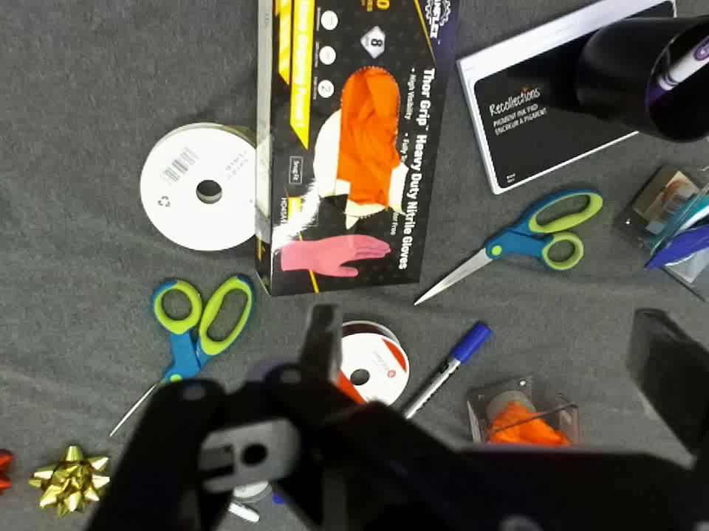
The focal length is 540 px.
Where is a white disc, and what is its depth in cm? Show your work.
Location: (204, 220)
Opposite edges: (197, 249), (198, 124)
Apparent span = √((198 − 197)² + (249 − 124)²) = 125 px
Actual span ≈ 10.1 cm
Distance = focal length × actual span ÷ apparent span = 540 × 10.1 ÷ 125 = 43.6 cm
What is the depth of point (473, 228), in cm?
51.9
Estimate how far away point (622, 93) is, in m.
0.399
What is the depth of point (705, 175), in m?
0.525
